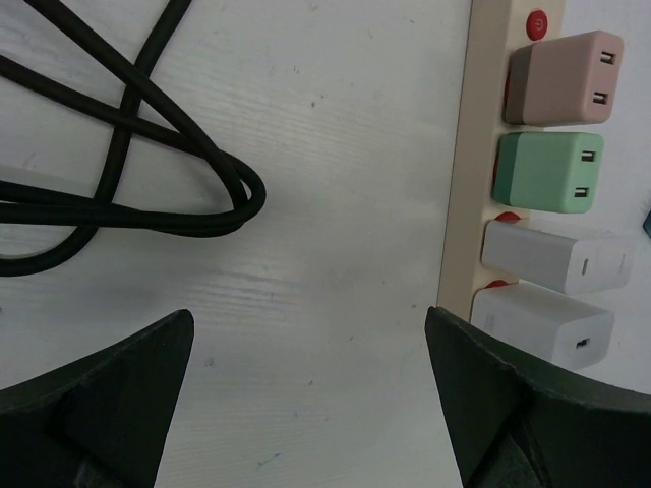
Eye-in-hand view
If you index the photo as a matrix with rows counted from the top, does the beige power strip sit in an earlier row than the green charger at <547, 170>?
yes
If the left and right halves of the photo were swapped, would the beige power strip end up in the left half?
yes
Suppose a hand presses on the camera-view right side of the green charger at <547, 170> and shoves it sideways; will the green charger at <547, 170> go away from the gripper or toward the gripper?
toward the gripper
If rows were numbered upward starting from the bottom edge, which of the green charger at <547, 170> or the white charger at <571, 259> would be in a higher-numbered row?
the green charger
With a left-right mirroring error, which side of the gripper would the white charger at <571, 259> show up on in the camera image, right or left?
left
